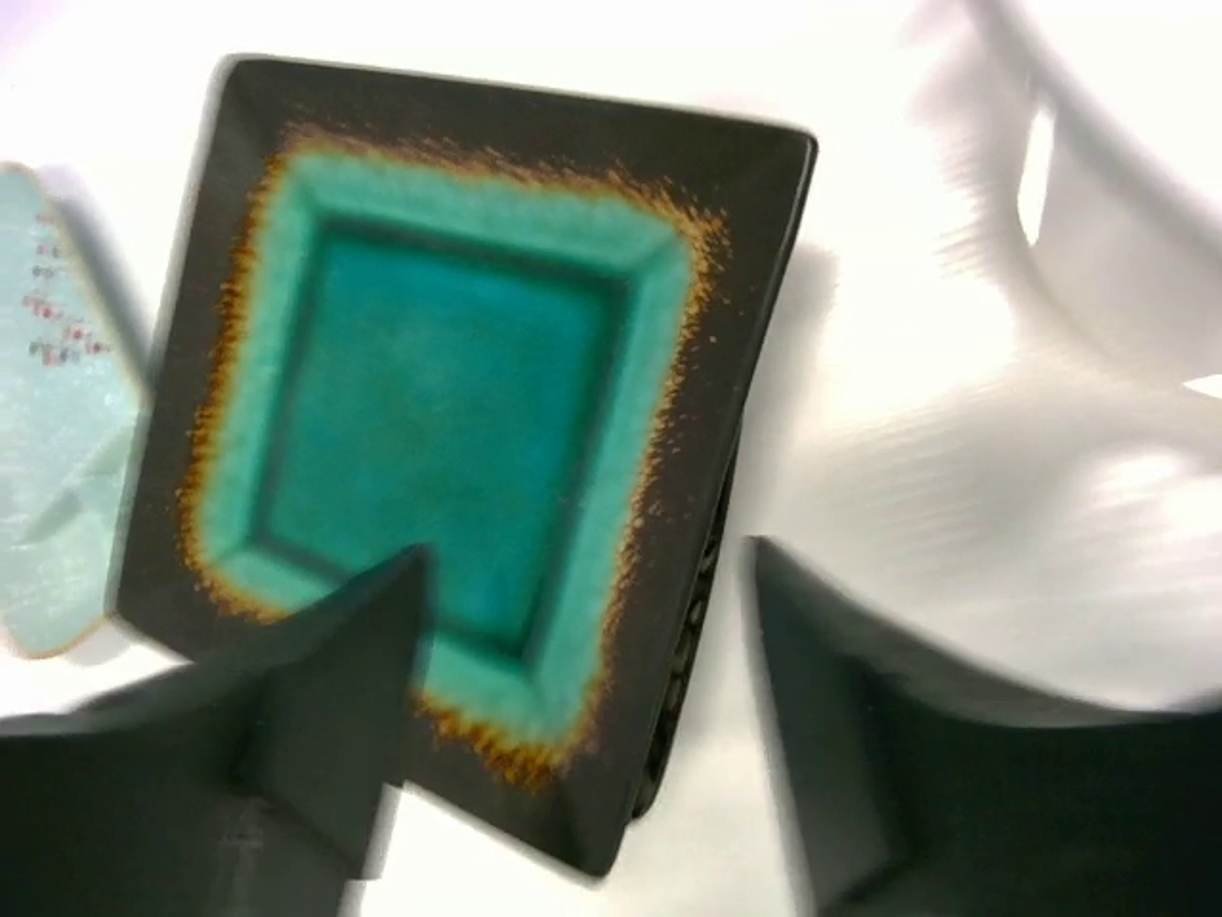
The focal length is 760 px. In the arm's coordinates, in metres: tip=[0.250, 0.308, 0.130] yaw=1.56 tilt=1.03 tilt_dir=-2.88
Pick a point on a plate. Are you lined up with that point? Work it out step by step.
Plate: pixel (472, 306)
Going straight down, the gripper lands at: (680, 555)
Offset right in the picture ≈ -0.062 m
Offset up in the picture ≈ 0.073 m
Picture right, in the arm's axes = (cos(yaw), sin(yaw)) = (cos(1.56), sin(1.56)) = (0.011, 1.000)
Picture up, in the arm's axes = (-sin(yaw), cos(yaw)) = (-1.000, 0.011)
Move = offset right * picture right + offset up * picture up = -0.062 * (0.011, 1.000) + 0.073 * (-1.000, 0.011) = (-0.074, -0.061) m
Goal = tip + move = (0.250, 0.308) + (-0.074, -0.061) = (0.176, 0.247) m
Length of the move = sqrt((-0.074)^2 + (-0.061)^2) = 0.096 m
Lined up (within 0.02 m)? 0.096 >= 0.02, so no
